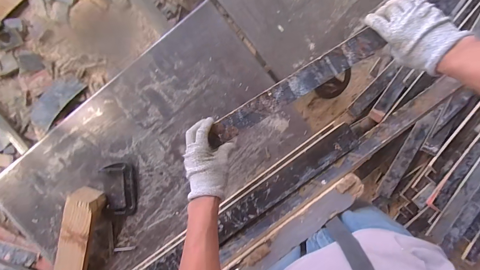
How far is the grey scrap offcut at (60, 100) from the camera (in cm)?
71.6
